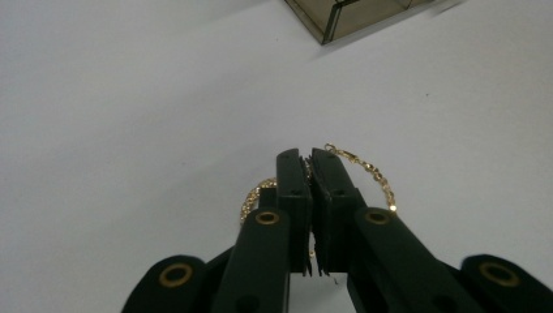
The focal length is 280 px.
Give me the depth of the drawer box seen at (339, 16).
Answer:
17 cm
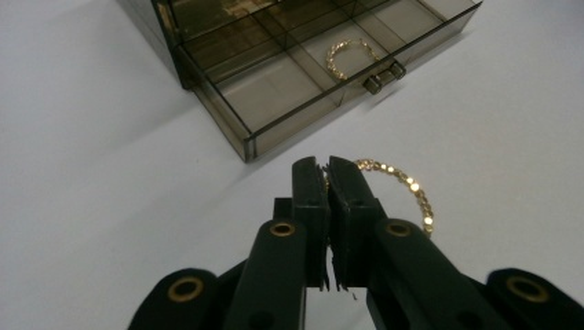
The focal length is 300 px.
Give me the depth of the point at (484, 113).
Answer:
23 cm
